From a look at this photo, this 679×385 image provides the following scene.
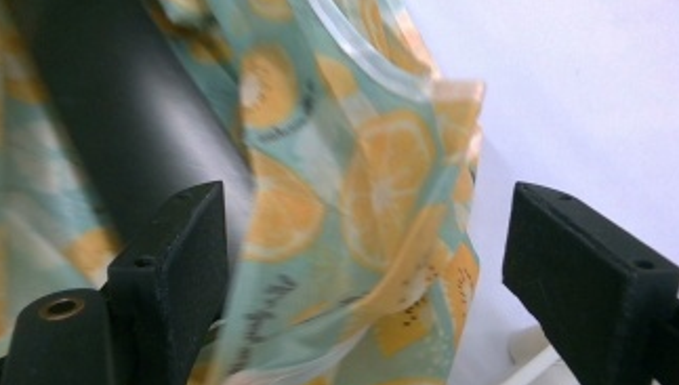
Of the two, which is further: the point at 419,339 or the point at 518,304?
the point at 518,304

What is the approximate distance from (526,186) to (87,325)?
8.4cm

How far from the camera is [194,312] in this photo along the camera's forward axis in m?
0.081

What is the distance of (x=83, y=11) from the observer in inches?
6.77

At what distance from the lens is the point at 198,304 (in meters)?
0.084

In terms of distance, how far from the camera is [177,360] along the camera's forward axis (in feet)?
0.240

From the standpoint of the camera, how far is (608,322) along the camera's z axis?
7.2cm

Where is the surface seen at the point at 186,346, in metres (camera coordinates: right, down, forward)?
(-0.026, 0.026, 0.077)

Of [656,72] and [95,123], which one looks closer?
[95,123]

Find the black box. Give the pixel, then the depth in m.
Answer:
(125, 110), 0.157 m

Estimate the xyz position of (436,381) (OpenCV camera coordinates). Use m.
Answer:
(0.029, 0.058, 0.141)

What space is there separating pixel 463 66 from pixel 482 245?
0.342ft

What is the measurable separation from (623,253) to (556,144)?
0.606 ft

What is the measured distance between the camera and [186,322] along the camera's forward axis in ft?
0.254

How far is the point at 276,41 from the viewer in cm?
17.9

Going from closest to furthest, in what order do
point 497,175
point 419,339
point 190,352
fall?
point 190,352, point 419,339, point 497,175

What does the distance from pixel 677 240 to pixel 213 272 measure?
0.756ft

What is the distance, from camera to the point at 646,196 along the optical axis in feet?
0.763
